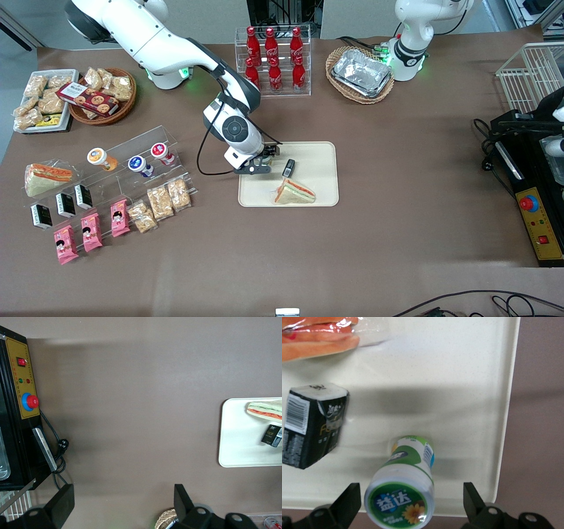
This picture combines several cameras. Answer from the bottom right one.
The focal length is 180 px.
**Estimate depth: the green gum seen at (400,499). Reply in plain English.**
About 128mm from the camera.

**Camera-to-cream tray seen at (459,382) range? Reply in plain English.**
Its depth is about 181mm.

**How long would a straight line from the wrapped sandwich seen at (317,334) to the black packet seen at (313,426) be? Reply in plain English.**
Estimated: 74mm.

